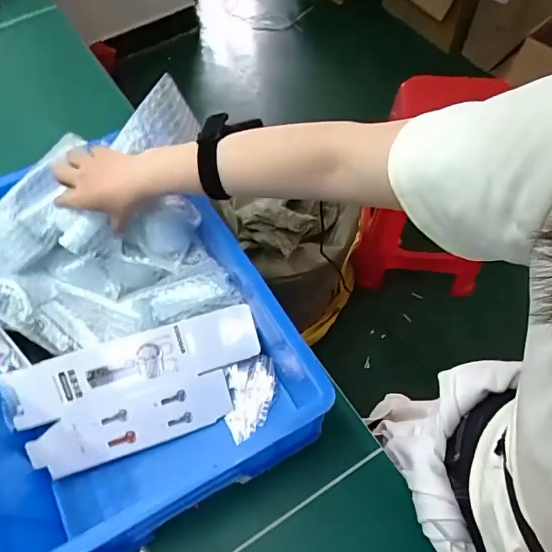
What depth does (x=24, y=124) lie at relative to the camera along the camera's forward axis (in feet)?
5.887

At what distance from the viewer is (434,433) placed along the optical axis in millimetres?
505

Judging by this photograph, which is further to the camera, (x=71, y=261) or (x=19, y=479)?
(x=71, y=261)

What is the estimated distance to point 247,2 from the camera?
234.3 cm

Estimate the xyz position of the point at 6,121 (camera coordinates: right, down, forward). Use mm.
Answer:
(-1019, -575, 1770)

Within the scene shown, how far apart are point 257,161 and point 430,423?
1.151ft

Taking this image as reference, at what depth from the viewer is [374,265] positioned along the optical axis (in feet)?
4.618

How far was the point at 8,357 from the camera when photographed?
537 millimetres

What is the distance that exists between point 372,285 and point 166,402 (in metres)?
1.002

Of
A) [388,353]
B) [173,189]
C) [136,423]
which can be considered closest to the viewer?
[173,189]

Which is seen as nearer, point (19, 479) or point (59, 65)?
point (19, 479)

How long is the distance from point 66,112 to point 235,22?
38.41 inches

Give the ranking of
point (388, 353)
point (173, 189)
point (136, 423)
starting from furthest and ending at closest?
1. point (388, 353)
2. point (136, 423)
3. point (173, 189)

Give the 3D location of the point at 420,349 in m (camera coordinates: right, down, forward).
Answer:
(0.462, 0.239, 1.430)

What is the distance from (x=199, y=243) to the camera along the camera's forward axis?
0.626 metres

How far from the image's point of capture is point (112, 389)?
1.737ft

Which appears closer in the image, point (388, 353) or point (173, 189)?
point (173, 189)

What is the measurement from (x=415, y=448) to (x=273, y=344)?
0.208m

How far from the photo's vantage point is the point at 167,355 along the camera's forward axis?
0.545 meters

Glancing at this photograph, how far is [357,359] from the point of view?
4.600 feet

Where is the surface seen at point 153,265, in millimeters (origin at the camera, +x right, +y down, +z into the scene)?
(-159, -12, 588)

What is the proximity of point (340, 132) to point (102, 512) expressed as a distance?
0.488 m

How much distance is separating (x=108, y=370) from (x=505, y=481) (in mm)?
430
